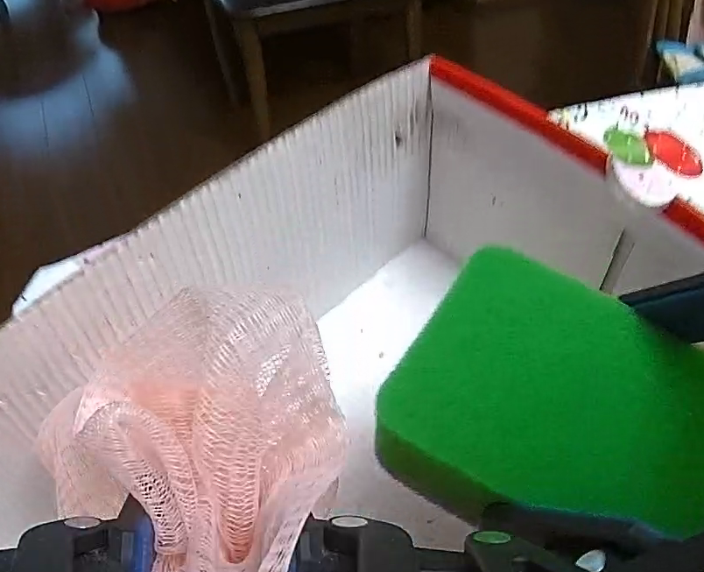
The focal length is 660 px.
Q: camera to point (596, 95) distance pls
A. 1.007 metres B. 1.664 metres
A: B.
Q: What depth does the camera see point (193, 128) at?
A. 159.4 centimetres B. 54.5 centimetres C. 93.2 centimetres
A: A.
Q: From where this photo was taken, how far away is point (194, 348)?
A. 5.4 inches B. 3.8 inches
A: A.
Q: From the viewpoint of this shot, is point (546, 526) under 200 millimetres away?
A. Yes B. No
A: A.
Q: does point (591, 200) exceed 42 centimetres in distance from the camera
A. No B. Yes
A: A.
